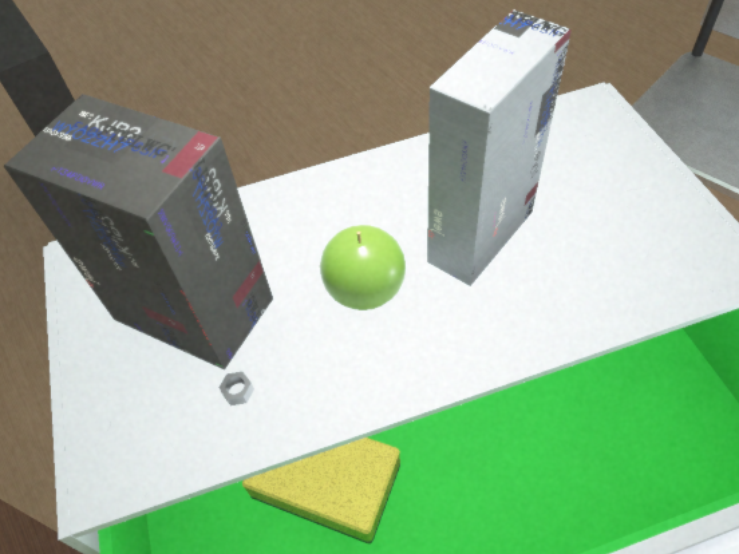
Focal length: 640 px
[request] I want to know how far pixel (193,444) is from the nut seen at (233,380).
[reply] 49mm
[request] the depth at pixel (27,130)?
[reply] 2448mm
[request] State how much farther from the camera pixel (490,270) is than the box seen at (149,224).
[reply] 161mm
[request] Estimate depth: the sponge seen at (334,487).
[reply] 471mm
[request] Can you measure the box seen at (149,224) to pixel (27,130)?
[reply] 2495mm
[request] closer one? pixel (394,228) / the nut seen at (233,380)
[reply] the nut seen at (233,380)
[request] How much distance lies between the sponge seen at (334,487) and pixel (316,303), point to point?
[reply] 136mm
